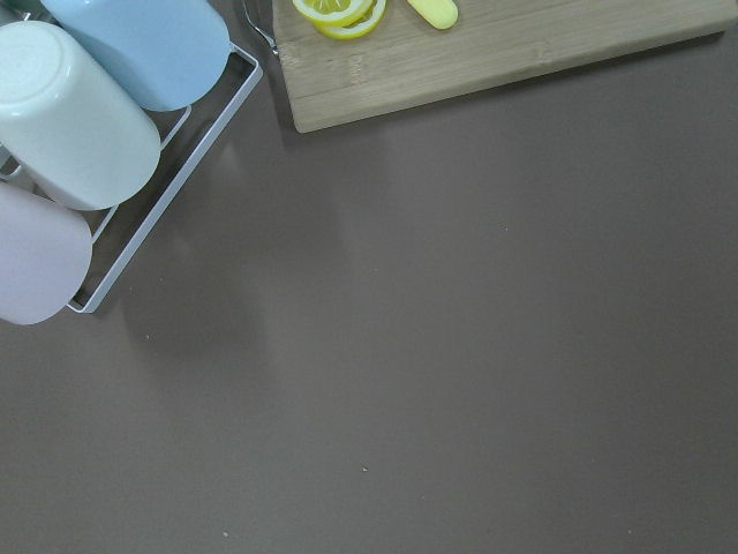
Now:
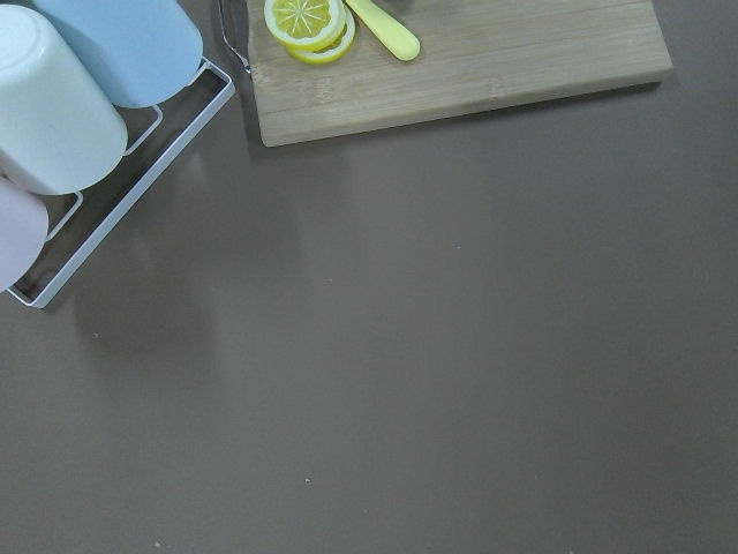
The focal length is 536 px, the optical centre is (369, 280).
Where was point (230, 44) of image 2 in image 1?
[253, 23]
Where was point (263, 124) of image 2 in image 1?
[295, 109]
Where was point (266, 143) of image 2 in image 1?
[300, 130]
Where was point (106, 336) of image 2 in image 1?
[157, 337]
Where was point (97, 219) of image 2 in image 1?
[136, 220]
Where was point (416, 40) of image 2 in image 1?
[454, 5]
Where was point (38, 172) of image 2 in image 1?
[77, 191]
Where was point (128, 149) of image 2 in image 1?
[161, 146]
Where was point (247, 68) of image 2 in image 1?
[274, 49]
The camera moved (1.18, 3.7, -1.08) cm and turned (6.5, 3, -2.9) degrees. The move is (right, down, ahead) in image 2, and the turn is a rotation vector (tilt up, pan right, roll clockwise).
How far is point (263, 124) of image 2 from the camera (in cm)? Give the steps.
Match in image 1: (295, 109)
Lens distortion: small
Corrected for the turn = (295, 109) rotated by (-6.5, -3, 2.9) degrees = (276, 169)
Parallax in y = 169 - 124 = 45 px
Pixels from centre = 169 - 280 = -111 px
Depth = (focal length × move down - pixels from centre × move ahead) / parallax = (536 × 3.7 - (-111) × (-1.08)) / 45 = (1983.2 - 119.88) / 45 = 1863.32 / 45 = 41.4 cm
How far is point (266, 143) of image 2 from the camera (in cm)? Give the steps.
Match in image 1: (300, 130)
Lens distortion: small
Corrected for the turn = (300, 130) rotated by (-6.5, -3, 2.9) degrees = (279, 189)
Parallax in y = 189 - 143 = 46 px
Pixels from centre = 189 - 280 = -91 px
Depth = (focal length × move down - pixels from centre × move ahead) / parallax = (536 × 3.7 - (-91) × (-1.08)) / 46 = (1983.2 - 98.28) / 46 = 1884.92 / 46 = 41.0 cm
